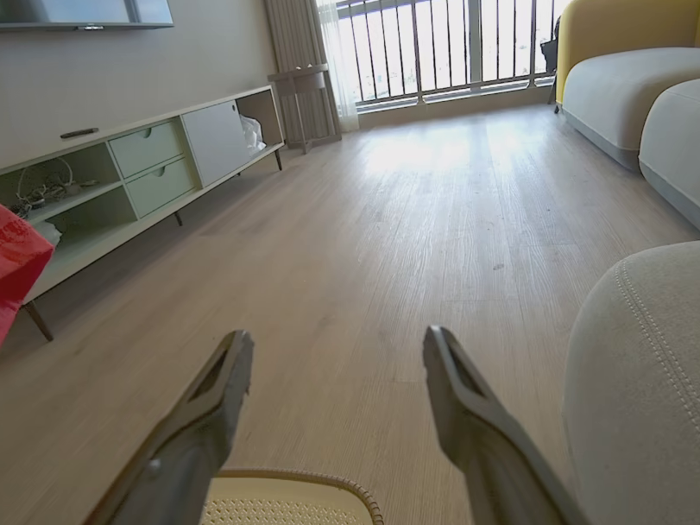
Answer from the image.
The camera depth at point (391, 183) is 6.5 feet.
The camera depth at point (438, 91) is 10.9 feet.
The camera depth at point (621, 107) is 4.9 feet.
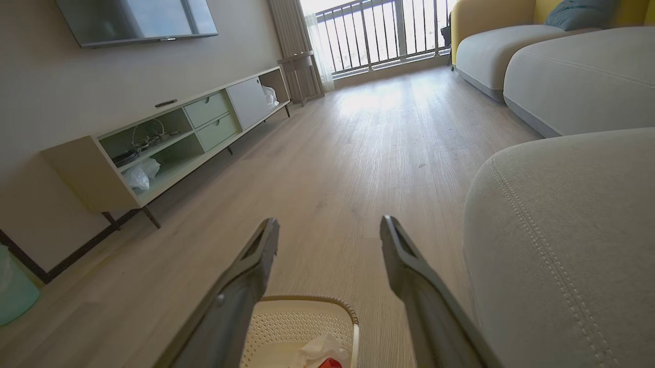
The camera depth at point (100, 188) is 3.6 feet.
The camera depth at point (398, 209) is 3.0 feet.
The camera depth at point (108, 71) is 4.3 feet.
